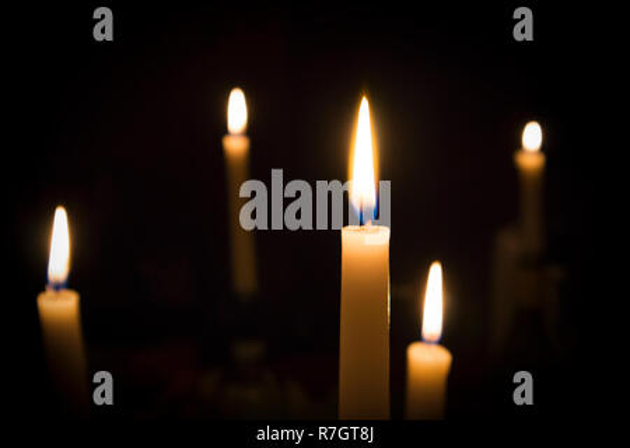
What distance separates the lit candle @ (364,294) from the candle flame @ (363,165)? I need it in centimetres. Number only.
6.2
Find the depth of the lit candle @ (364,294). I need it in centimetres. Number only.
48.9
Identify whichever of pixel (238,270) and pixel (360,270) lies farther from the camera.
pixel (238,270)
